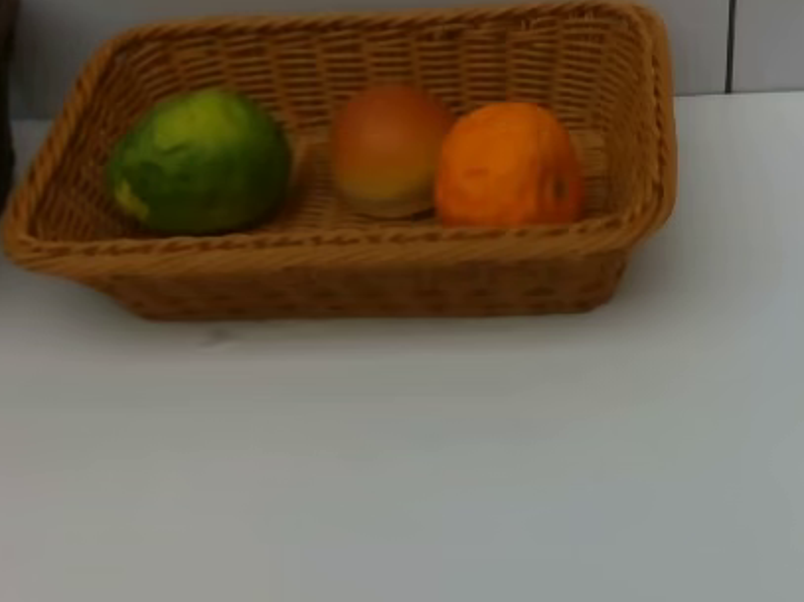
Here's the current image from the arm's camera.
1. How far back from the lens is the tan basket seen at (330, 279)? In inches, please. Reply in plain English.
I'd say 21.4 inches.
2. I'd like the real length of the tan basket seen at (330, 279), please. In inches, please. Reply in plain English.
Roughly 11.8 inches at its longest.
